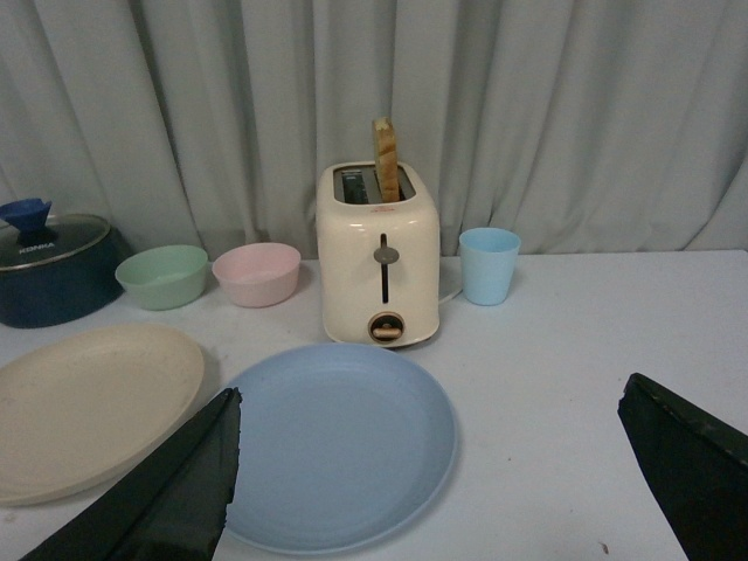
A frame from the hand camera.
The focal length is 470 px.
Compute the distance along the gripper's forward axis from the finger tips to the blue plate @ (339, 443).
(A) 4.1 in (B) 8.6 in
B

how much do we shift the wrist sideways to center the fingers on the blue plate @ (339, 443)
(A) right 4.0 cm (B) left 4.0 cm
B

